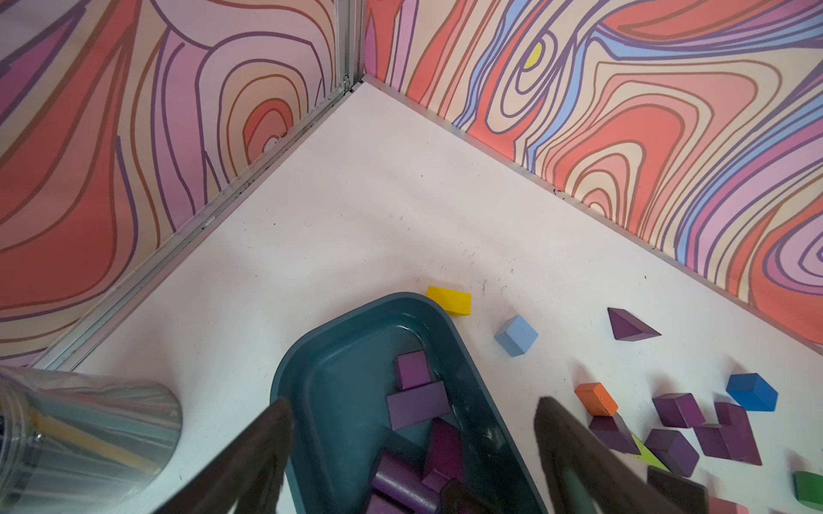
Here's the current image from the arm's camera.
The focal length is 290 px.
Q1. Of the gripper's left or right sides in the wrist camera view, which one has the lime-green block near <647, 455>?
A1. right

Q2. With image x growing to the right, if the target is the lime-green block near <647, 455> and the gripper is at the yellow cube near <455, 302>, is the error (target x minus gripper x) positive or negative?
A2. positive

